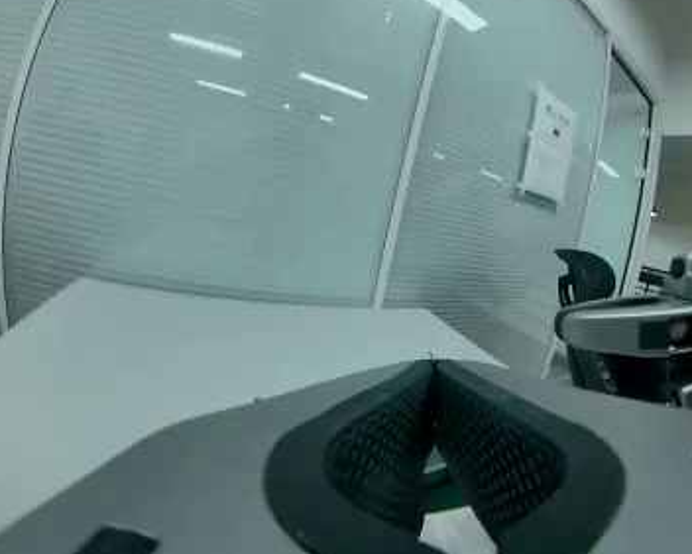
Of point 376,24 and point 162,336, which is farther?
point 376,24

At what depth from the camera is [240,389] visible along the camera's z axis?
0.50m

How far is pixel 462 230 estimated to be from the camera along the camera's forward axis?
1.01m

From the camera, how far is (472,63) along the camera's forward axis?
81.2 cm

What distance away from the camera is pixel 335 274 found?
3.053ft

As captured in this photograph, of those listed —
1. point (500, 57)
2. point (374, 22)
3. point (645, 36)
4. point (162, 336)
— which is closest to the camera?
point (162, 336)

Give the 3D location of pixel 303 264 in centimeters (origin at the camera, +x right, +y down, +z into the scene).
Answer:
(-12.5, -3.6, 89.6)

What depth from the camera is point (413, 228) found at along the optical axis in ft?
3.11

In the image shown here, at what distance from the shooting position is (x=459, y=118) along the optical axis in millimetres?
868

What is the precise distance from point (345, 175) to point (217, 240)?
0.40m

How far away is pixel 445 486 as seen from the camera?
0.33 metres

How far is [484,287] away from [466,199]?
38.4 centimetres

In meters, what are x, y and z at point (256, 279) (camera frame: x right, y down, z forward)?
(-0.255, 0.012, 0.874)

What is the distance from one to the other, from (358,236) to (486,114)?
2.166 ft

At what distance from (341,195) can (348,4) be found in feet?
1.94

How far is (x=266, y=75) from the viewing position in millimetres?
701

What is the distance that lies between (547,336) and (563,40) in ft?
5.21

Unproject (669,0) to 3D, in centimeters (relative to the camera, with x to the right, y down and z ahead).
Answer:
(271.8, -239.7, 84.0)

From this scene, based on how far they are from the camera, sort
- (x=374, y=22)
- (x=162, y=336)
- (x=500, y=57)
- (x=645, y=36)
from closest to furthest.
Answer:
(x=162, y=336) < (x=374, y=22) < (x=500, y=57) < (x=645, y=36)

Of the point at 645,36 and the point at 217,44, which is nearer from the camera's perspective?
the point at 217,44

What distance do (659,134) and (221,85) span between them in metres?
2.90

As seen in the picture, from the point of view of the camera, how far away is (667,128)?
1242 millimetres
